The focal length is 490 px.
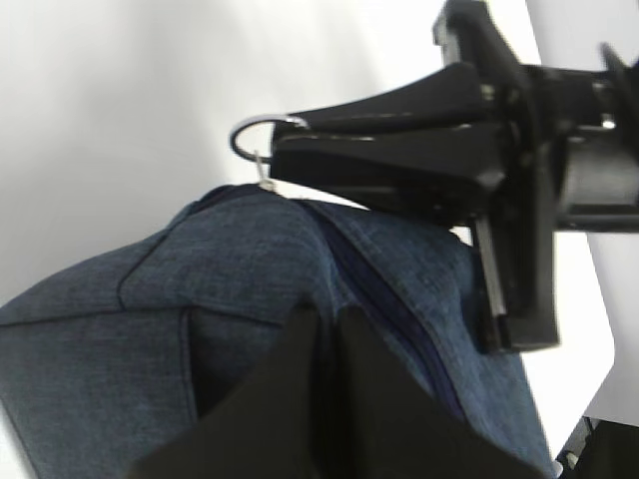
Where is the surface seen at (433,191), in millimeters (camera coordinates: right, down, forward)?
(34, -9, 145)

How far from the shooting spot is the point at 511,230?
148 millimetres

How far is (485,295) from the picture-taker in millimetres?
148

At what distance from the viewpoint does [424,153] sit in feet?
0.456

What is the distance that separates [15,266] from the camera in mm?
247

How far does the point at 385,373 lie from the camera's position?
0.086 meters

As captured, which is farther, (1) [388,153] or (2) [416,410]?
(1) [388,153]

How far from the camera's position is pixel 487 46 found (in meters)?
0.171

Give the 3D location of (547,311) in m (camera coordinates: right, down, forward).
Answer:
(0.065, 0.025, 0.142)

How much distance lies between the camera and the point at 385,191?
0.496ft

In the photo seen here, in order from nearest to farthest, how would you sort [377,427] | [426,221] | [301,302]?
[377,427]
[301,302]
[426,221]

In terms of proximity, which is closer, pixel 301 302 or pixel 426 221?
pixel 301 302

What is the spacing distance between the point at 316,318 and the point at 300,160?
53 millimetres

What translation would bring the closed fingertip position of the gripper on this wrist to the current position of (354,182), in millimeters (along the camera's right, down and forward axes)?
(9, -44, 29)

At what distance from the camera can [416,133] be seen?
0.463ft

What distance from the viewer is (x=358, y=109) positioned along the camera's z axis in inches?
5.68

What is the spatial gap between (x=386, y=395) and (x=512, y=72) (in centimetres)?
12.2

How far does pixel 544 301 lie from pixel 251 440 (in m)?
0.107

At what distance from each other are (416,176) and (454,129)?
0.017 meters

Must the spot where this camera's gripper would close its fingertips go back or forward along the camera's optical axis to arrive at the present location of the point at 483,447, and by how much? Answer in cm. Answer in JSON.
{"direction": "back", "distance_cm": 5.6}

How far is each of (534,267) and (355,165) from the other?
59mm

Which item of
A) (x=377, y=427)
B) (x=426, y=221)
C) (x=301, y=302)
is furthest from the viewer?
(x=426, y=221)

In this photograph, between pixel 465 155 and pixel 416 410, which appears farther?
pixel 465 155

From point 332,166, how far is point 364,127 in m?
0.015

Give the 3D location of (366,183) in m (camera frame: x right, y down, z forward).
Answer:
(0.014, -0.012, 0.149)

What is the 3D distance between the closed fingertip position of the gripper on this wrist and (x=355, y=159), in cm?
5.5
